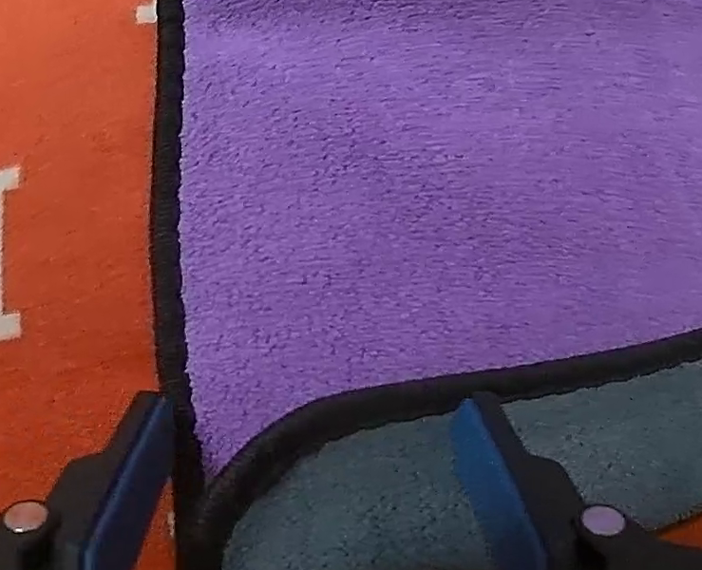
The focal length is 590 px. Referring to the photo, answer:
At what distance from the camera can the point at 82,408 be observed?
0.415ft

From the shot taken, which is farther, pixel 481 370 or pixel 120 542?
pixel 481 370

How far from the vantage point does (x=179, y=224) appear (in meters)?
0.13

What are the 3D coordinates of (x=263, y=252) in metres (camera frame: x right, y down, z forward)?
(-0.020, -0.007, 0.132)

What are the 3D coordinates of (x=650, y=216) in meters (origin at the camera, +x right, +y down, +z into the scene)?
(0.082, -0.018, 0.145)

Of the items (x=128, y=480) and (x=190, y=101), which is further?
(x=190, y=101)

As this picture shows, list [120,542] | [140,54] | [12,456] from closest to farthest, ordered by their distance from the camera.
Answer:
[120,542], [12,456], [140,54]

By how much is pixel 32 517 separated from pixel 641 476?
129 millimetres

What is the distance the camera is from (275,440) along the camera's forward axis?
111mm

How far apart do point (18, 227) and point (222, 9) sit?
7.9cm

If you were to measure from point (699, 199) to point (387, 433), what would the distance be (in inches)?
4.45

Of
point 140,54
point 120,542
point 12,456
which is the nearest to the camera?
point 120,542

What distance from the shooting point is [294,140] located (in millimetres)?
138

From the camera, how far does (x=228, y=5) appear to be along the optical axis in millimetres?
142

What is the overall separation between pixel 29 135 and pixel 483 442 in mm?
133

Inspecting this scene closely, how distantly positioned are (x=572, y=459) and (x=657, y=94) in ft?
0.36

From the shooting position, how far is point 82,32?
142 mm

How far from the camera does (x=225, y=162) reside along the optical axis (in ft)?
0.44

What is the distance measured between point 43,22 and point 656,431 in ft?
0.66

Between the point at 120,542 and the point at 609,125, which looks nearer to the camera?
the point at 120,542

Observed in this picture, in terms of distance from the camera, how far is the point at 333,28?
0.14 meters

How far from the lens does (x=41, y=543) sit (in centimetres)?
6.7

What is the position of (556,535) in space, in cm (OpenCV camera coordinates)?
(3.0, 3.6, 7.6)
